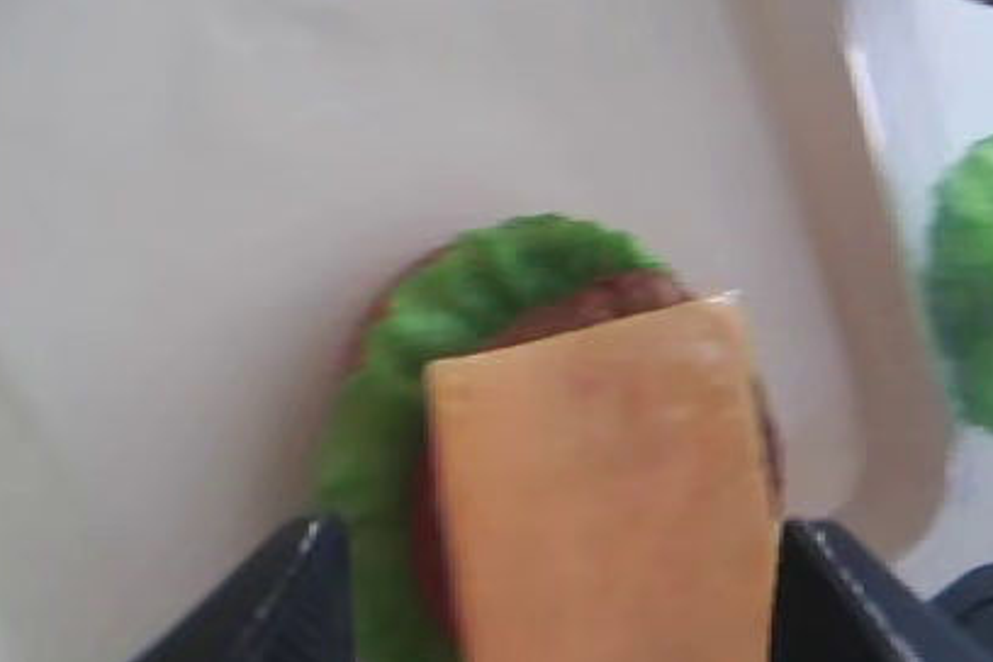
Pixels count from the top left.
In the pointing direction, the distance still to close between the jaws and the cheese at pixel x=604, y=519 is eight centimetres.
